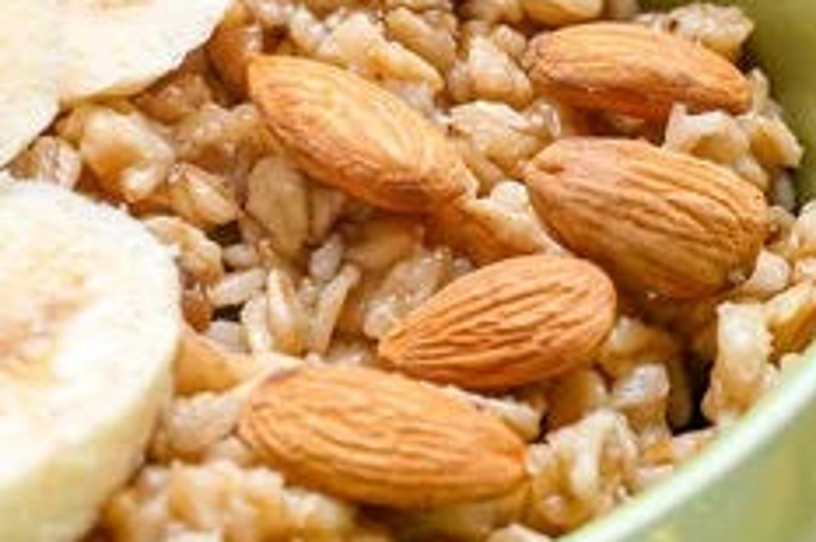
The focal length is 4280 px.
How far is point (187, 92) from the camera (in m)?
0.357
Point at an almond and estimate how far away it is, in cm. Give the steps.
Location: (379, 438)
Edges: (243, 410), (523, 470)
Size in the image = sqrt((523 - 243)**2 + (470 - 410)**2) = 286 px
Actual size ~ 2.2 cm
Depth = focal length * actual size / size in the image = 4280 * 2.2 / 286 = 32.9 cm
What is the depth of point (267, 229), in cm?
35.2
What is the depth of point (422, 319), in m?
0.342
